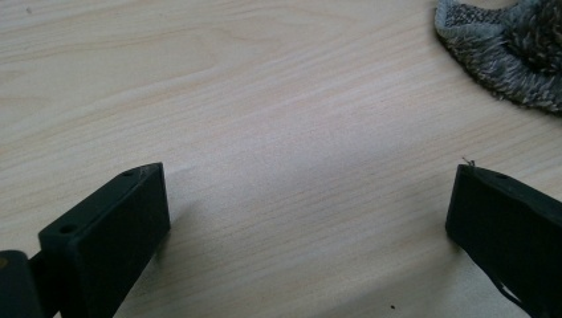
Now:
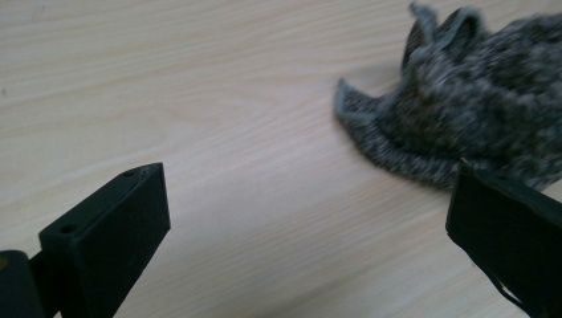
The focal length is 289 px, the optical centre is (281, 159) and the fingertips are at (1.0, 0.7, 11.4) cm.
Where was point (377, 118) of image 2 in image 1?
[506, 28]
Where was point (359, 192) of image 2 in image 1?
[478, 129]
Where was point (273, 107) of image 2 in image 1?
[351, 27]
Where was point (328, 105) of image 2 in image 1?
[422, 24]
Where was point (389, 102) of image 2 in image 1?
[526, 5]
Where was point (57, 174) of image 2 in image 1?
[89, 100]
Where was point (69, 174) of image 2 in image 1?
[103, 100]
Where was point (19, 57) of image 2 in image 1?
out of view
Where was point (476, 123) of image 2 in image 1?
out of view
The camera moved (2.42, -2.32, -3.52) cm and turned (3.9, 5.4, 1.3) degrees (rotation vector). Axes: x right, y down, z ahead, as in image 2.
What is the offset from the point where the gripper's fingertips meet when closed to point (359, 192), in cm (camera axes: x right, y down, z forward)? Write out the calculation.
Match in image 1: (478, 129)
Lens distortion: small
Without the rotation = (478, 129) rotated by (-3.9, -5.4, -1.3) degrees = (439, 146)
Parallax in x = 439 - 359 = 80 px
Pixels from centre = 439 - 281 = 158 px
Depth = (focal length · move right - pixels from centre · move ahead) / parallax = (289 · 2.42 - 158 · (-3.52)) / 80 = (699.38 - (-556.16)) / 80 = 1255.54 / 80 = 15.7 cm
Right of the camera = (x - centre x) · depth / focal length = (359 - 281) · 15.7 / 289 = 4.2 cm
Down from the camera = (y - centre y) · depth / focal length = (192 - 159) · 15.7 / 289 = 1.8 cm
From the fingertips = (right, down, depth) - fingertips = (4.2, 1.8, 15.7) - (1.0, 0.7, 11.4) = (3.2, 1.1, 4.3) cm
Would closing now pinch that exact spot? no
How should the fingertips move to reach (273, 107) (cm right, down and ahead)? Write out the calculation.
Match in image 1: (351, 27)
Lens distortion: small
Without the rotation = (351, 27) rotated by (-3.9, -5.4, -1.3) degrees = (319, 51)
Parallax in y = 51 - 107 = -56 px
Pixels from centre = 51 - 159 = -108 px
Depth = (focal length · move down - pixels from centre · move ahead) / parallax = (289 · (-2.32) - (-108) · (-3.52)) / (-56) = (-670.48 - 380.16) / (-56) = -1050.64 / (-56) = 18.8 cm
Right of the camera = (x - centre x) · depth / focal length = (273 - 281) · 18.8 / 289 = -0.5 cm
Down from the camera = (y - centre y) · depth / focal length = (107 - 159) · 18.8 / 289 = -3.4 cm
From the fingertips = (right, down, depth) - fingertips = (-0.5, -3.4, 18.8) - (1.0, 0.7, 11.4) = (-1.5, -4.1, 7.4) cm
Would closing now pinch that exact spot? no
